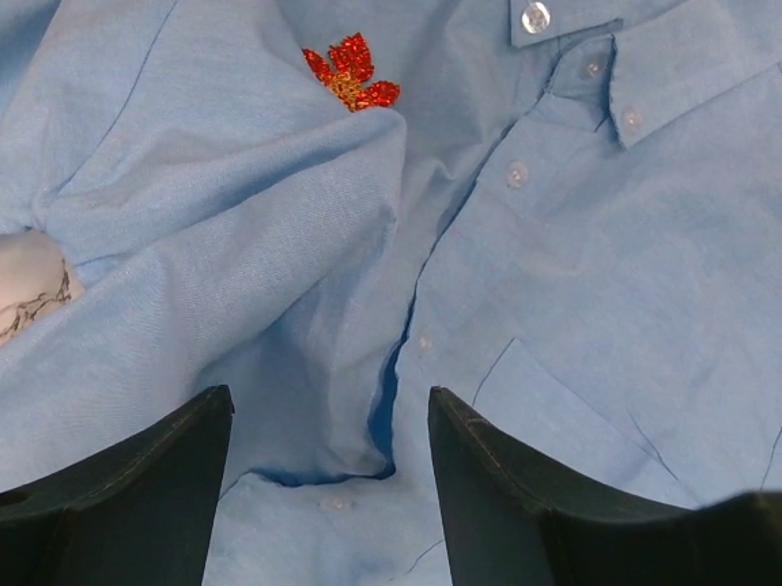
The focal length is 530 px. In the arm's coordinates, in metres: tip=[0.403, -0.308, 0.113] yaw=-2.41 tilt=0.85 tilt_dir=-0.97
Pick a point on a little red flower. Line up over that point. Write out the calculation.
Little red flower: pixel (351, 57)
Where the gripper would land: (311, 373)
Offset right in the image ≈ 0.018 m
Offset up in the image ≈ 0.131 m
Image right, in the arm's axes = (cos(yaw), sin(yaw)) = (cos(-2.41), sin(-2.41)) = (-0.744, -0.668)
Image up, in the arm's axes = (-sin(yaw), cos(yaw)) = (0.668, -0.744)
Move = offset right × image right + offset up × image up = 0.018 × (-0.744, -0.668) + 0.131 × (0.668, -0.744) = (0.074, -0.109) m
New position = tip + move = (0.403, -0.308) + (0.074, -0.109) = (0.477, -0.417) m
Length of the move = √(0.074² + (-0.109)²) = 0.132 m
Lined up to begin with (within 0.02 m)? 0.132 ≥ 0.02, so no
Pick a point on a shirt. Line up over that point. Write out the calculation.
Shirt: pixel (541, 238)
Where the gripper would land: (311, 373)
Offset right in the image ≈ 0.098 m
Offset up in the image ≈ 0.056 m
Image right, in the arm's axes = (cos(yaw), sin(yaw)) = (cos(-2.41), sin(-2.41)) = (-0.744, -0.668)
Image up, in the arm's axes = (-sin(yaw), cos(yaw)) = (0.668, -0.744)
Move = offset right × image right + offset up × image up = 0.098 × (-0.744, -0.668) + 0.056 × (0.668, -0.744) = (-0.036, -0.107) m
New position = tip + move = (0.403, -0.308) + (-0.036, -0.107) = (0.367, -0.415) m
Length of the move = √((-0.036)² + (-0.107)²) = 0.113 m
Lined up to begin with (within 0.02 m)? 0.113 ≥ 0.02, so no
